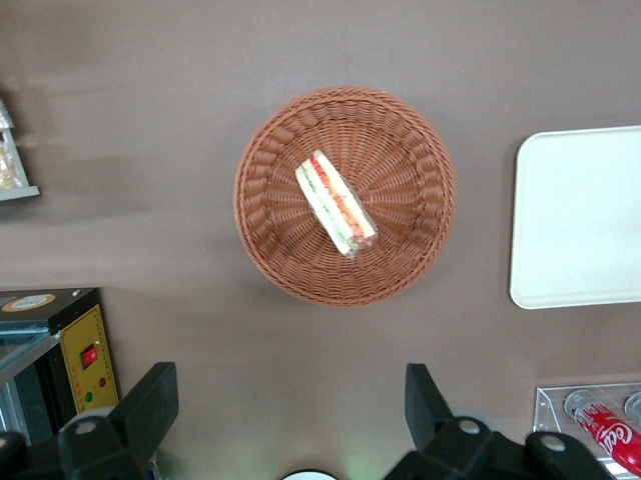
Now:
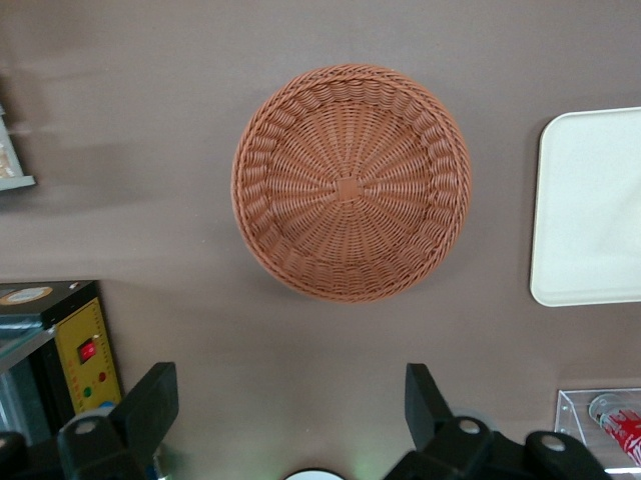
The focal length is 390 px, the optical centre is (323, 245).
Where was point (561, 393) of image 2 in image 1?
[539, 390]
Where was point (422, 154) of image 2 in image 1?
[411, 168]
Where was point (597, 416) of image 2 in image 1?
[572, 411]
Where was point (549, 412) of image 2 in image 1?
[528, 409]
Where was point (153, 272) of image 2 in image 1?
[154, 279]
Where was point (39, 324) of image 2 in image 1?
[46, 329]
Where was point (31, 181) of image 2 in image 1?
[36, 191]
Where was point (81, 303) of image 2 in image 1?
[84, 310]
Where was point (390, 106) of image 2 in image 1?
[381, 124]
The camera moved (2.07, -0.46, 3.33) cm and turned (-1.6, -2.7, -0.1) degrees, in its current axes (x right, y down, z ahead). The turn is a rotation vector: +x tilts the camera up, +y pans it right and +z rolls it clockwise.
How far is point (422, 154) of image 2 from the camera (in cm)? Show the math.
In image 1: (411, 168)
Lens distortion: small
Corrected for the turn = (411, 168) rotated by (1.6, 2.7, 0.1) degrees = (431, 156)
Parallax in x = 431 - 422 = 9 px, too small to triangulate
Estimated depth ≈ 49.8 cm
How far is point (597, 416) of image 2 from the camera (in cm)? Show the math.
In image 1: (572, 411)
Lens distortion: small
Corrected for the turn = (572, 411) rotated by (1.6, 2.7, 0.1) degrees = (595, 404)
Parallax in y = 404 - 416 = -12 px
Pixels from centre = 404 - 245 = 159 px
Depth = (focal length * move down - pixels from centre * move ahead) / parallax = (390 * (-0.46) - 159 * 3.33) / (-12) = (-179.4 - 529.47) / (-12) = -708.87 / (-12) = 59.1 cm
